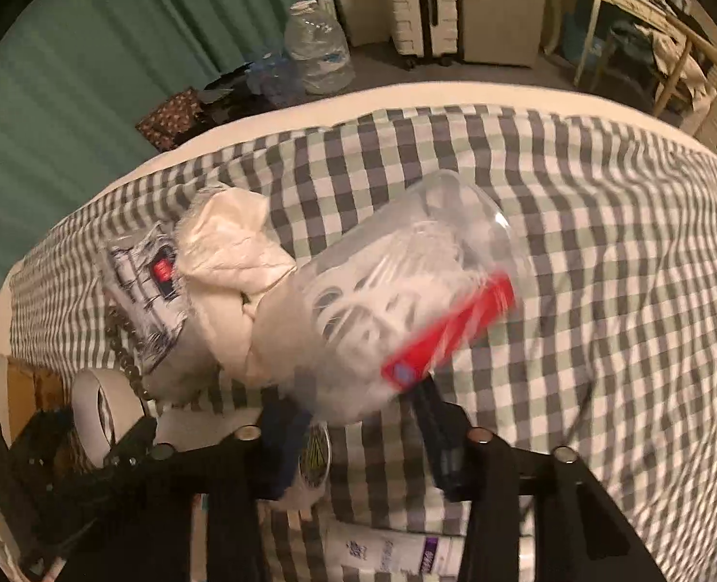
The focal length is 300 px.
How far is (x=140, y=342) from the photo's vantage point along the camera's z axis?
11.5 cm

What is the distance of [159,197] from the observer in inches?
6.94

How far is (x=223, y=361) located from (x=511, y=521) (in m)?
0.13

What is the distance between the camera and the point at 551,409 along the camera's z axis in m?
0.11

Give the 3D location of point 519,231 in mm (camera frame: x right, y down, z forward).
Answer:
(73, -27, 119)

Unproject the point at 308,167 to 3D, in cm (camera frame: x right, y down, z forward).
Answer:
(-2.6, -6.3, 14.2)

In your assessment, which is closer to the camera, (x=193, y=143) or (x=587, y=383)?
(x=587, y=383)

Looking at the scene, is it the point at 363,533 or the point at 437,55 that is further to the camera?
the point at 437,55

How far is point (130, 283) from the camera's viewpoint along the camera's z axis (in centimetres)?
12.4

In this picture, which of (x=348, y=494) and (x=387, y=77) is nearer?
(x=348, y=494)

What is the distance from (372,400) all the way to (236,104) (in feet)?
4.81

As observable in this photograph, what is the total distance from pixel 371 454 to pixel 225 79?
78.02 inches

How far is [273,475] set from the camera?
6.4 cm

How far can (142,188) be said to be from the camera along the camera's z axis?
7.44 inches

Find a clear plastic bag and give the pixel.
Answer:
[403, 295]

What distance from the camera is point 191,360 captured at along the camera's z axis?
0.431 feet

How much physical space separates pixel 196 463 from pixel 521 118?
196mm

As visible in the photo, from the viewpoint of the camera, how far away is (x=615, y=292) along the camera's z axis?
4.30 inches
